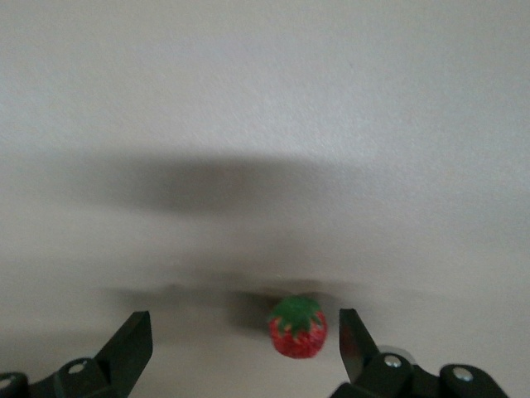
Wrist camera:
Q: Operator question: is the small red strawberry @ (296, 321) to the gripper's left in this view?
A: nope
